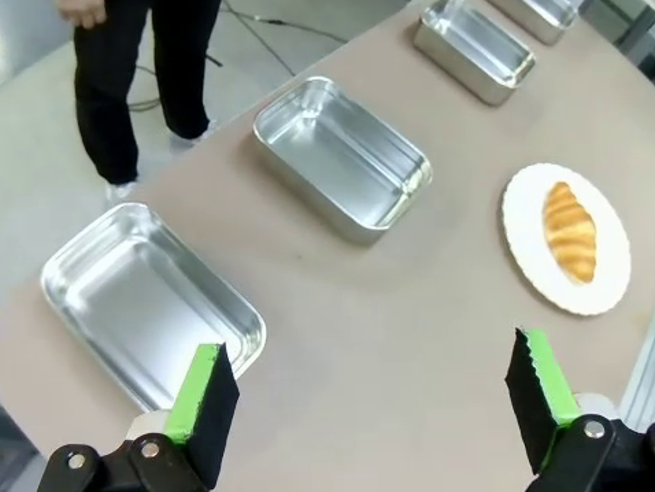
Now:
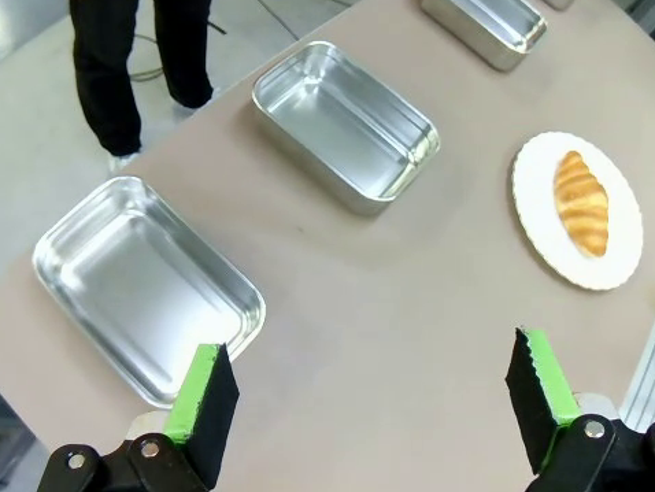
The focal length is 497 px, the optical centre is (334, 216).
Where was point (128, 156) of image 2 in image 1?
[125, 185]
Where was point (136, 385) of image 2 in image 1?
[140, 402]
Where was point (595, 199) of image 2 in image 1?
[583, 227]
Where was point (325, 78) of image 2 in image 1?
[322, 112]
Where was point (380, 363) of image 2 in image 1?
[375, 386]
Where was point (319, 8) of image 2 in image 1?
[314, 43]
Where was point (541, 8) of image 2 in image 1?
[531, 43]
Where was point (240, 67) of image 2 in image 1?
[237, 100]
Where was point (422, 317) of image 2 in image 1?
[416, 341]
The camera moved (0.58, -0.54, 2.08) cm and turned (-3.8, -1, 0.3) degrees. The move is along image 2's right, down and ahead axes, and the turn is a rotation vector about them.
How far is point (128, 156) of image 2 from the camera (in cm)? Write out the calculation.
Same point in image 1: (125, 185)
Lens distortion: too large to triangulate
Estimated depth ≈ 138.4 cm
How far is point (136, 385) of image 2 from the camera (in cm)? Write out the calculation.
Same point in image 1: (140, 402)
Lens distortion: too large to triangulate
Estimated depth ≈ 35.1 cm
